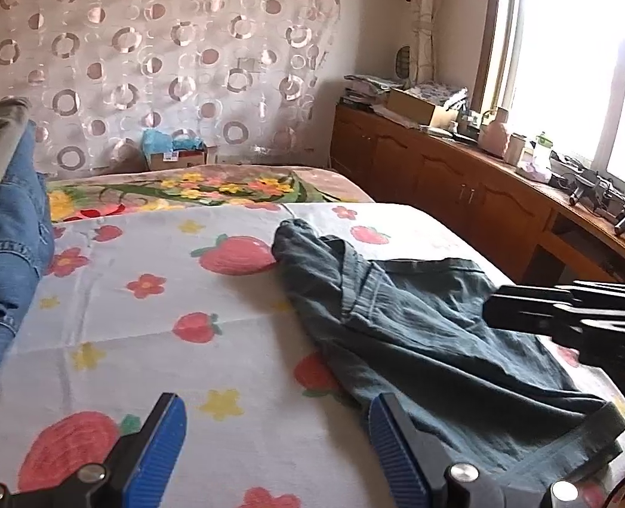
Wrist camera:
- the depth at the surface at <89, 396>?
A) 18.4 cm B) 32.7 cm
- A)
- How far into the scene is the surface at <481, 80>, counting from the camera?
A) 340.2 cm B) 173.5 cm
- B)
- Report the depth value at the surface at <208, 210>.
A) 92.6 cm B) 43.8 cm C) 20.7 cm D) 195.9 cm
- B)
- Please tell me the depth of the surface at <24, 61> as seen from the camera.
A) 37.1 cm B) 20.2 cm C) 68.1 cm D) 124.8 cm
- D)
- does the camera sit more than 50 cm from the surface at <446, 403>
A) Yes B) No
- B)
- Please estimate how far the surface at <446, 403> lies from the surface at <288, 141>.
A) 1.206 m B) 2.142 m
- B)
